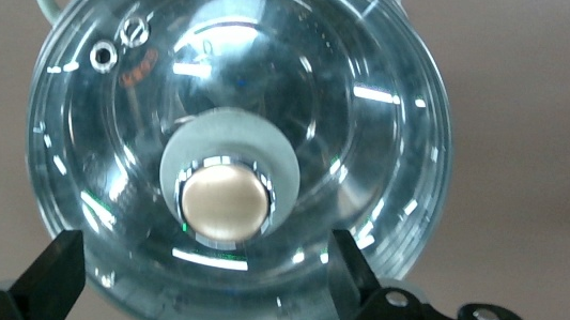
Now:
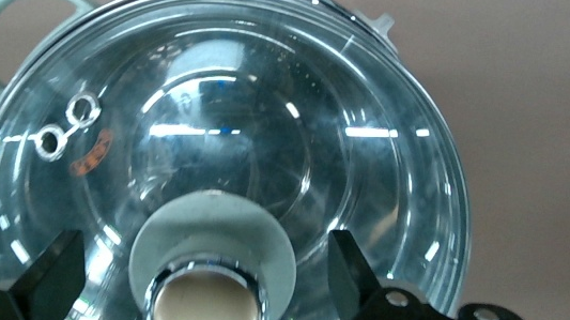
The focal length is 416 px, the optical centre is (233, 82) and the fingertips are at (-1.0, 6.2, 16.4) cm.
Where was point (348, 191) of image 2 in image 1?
[348, 144]
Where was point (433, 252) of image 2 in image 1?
[411, 208]
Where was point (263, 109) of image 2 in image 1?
[280, 61]
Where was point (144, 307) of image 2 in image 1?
[174, 200]
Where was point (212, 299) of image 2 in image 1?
[231, 191]
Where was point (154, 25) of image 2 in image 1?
out of view
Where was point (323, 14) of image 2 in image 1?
out of view
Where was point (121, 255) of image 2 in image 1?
[136, 175]
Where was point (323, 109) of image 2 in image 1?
[334, 68]
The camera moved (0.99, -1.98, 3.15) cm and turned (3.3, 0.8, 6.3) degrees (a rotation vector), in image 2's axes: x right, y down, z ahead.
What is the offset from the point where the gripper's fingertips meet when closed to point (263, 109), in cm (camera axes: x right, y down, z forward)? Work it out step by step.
In image 1: (280, 61)
Lens distortion: small
Without the rotation = (280, 61) rotated by (-3.3, -0.8, -6.3) degrees = (273, 80)
Parallax in y = 80 - 109 = -29 px
Pixels from centre = 80 - 82 = -2 px
Depth = (focal length * move down - pixels from centre * move ahead) / parallax = (416 * (-1.98) - (-2) * 3.15) / (-29) = (-823.68 - (-6.3)) / (-29) = -817.38 / (-29) = 28.2 cm
Right of the camera = (x - centre x) * depth / focal length = (263 - 233) * 28.2 / 416 = 2.0 cm
Down from the camera = (y - centre y) * depth / focal length = (109 - 82) * 28.2 / 416 = 1.8 cm
Offset = (right, down, depth) - fingertips = (2.0, 1.8, 28.2) - (-1.0, 6.2, 16.4) = (3.0, -4.4, 11.8) cm
Between the fingers? no
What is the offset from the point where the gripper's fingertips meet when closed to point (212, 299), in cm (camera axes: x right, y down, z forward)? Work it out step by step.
In image 1: (231, 191)
Lens distortion: small
Without the rotation = (231, 191) rotated by (-3.3, -0.8, -6.3) degrees = (239, 217)
Parallax in y = 217 - 299 = -82 px
Pixels from centre = 217 - 82 = 135 px
Depth = (focal length * move down - pixels from centre * move ahead) / parallax = (416 * (-1.98) - 135 * 3.15) / (-82) = (-823.68 - 425.25) / (-82) = -1248.93 / (-82) = 15.2 cm
Right of the camera = (x - centre x) * depth / focal length = (212 - 233) * 15.2 / 416 = -0.8 cm
Down from the camera = (y - centre y) * depth / focal length = (299 - 82) * 15.2 / 416 = 7.9 cm
Offset = (right, down, depth) - fingertips = (-0.8, 7.9, 15.2) - (-1.0, 6.2, 16.4) = (0.2, 1.7, -1.2) cm
Between the fingers? maybe
